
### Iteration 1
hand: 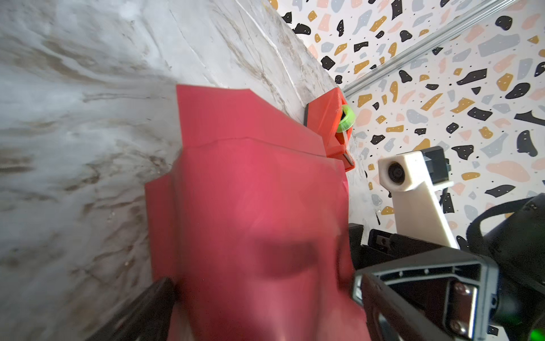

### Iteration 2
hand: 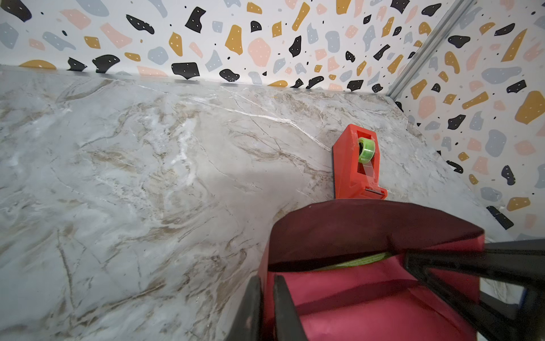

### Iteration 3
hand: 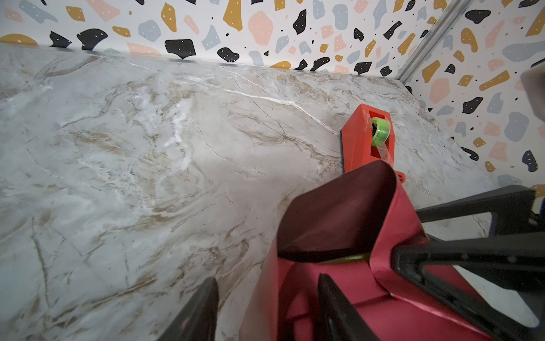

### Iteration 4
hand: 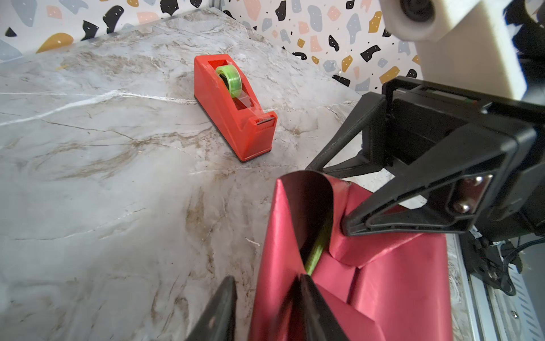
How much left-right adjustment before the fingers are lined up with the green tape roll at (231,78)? Left by 47 millimeters
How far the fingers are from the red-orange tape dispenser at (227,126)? 228 millimeters
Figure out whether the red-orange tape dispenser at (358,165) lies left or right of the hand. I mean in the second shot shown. Right
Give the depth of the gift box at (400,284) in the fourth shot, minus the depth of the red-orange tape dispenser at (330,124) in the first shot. -174 millimeters
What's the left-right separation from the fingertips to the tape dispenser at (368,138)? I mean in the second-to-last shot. Right by 158 millimeters
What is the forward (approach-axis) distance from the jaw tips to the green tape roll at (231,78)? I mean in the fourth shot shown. 234 millimeters
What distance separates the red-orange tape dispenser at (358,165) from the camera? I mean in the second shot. 329 millimeters
